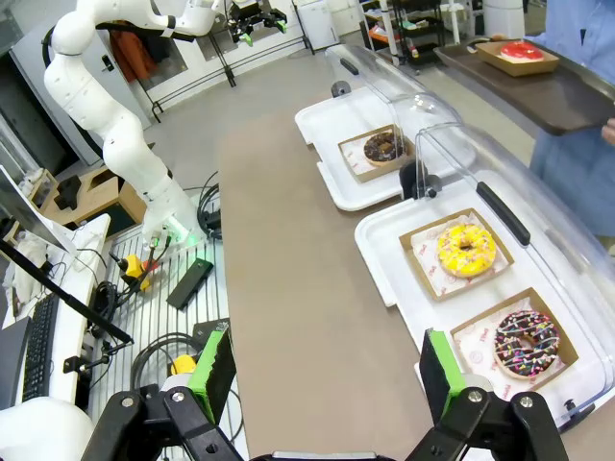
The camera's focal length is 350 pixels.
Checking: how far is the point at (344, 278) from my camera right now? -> 57.9 centimeters
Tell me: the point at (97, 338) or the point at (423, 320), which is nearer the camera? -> the point at (423, 320)
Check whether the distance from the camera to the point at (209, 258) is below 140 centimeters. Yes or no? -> yes
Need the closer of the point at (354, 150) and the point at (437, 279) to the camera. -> the point at (437, 279)
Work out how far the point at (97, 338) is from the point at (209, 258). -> 43.3 centimeters
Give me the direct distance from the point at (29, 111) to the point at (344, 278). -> 556.4 centimeters
